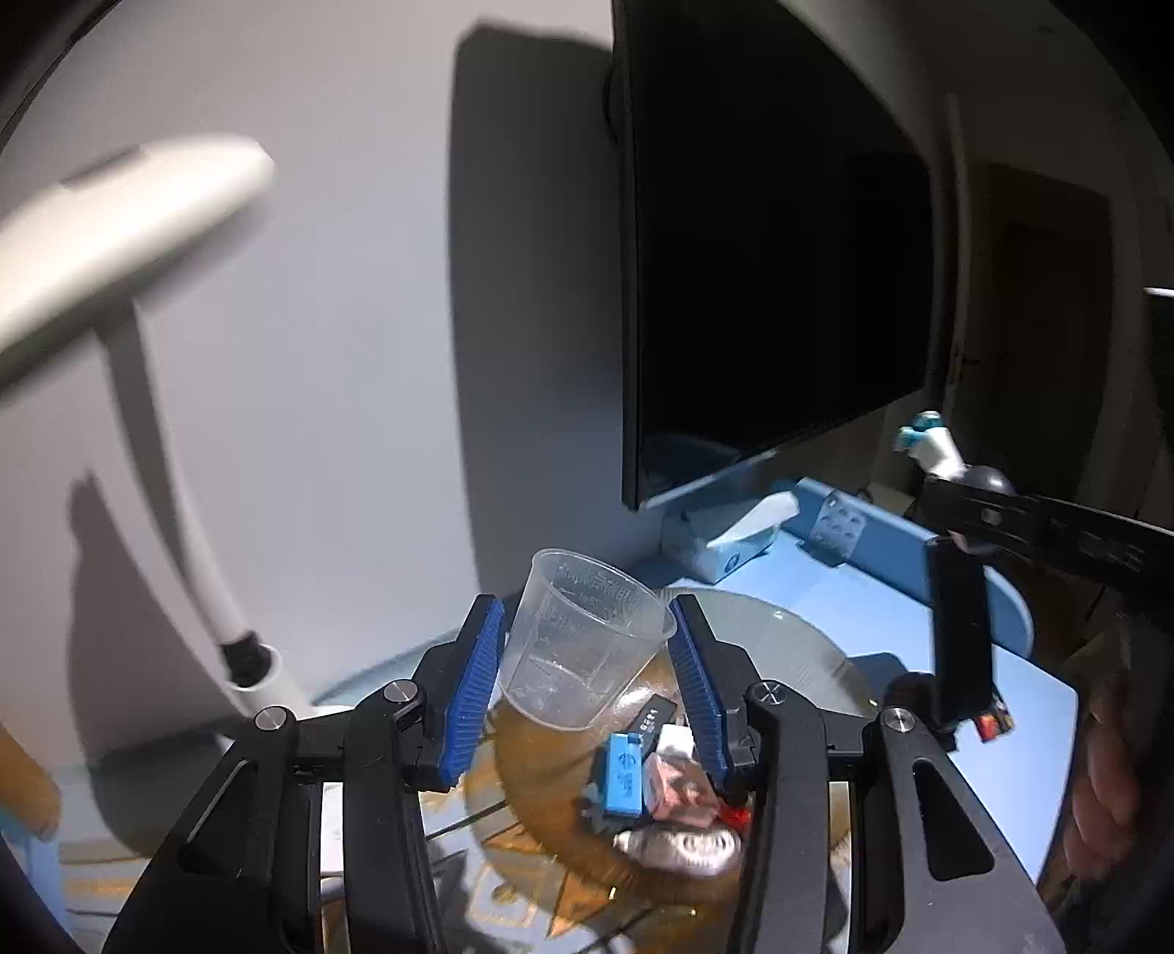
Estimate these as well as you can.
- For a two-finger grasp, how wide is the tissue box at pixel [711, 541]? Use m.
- 0.071 m
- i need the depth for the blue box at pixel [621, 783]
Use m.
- 0.230 m
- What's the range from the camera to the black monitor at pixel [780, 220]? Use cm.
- 35.7 cm
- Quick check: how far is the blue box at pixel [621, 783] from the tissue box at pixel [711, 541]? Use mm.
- 282 mm
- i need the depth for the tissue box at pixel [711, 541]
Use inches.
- 18.0 in
